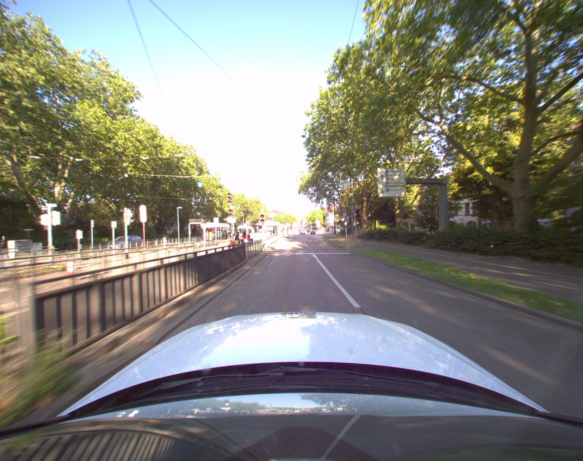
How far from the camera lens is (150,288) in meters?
3.85

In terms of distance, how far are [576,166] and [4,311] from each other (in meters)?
15.0

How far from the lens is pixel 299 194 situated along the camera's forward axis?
125 feet

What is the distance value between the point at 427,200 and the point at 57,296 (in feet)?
136

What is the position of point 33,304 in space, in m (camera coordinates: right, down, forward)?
(-2.59, 0.74, 2.15)

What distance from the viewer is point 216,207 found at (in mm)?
55882

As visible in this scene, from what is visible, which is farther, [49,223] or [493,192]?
[49,223]

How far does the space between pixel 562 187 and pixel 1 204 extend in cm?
4211

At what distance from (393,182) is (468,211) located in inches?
1573

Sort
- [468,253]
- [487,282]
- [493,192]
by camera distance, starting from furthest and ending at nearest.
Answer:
[493,192], [468,253], [487,282]

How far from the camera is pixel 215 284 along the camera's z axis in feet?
21.0

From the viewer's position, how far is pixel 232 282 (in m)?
6.77

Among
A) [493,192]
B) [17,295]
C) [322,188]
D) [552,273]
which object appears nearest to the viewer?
[17,295]

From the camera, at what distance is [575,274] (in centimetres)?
627

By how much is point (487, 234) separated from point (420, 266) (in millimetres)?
5131

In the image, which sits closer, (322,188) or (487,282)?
(487,282)

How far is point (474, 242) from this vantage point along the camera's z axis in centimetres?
1145

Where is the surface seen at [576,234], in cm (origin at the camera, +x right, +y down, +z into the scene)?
(1164, 20, 902)

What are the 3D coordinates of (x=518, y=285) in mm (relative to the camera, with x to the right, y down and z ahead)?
(5523, 1372, 5401)

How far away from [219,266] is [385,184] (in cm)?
1181

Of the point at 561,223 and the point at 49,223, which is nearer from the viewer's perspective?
the point at 561,223

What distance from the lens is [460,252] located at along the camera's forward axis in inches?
473

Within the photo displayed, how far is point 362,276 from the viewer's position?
24.6 ft
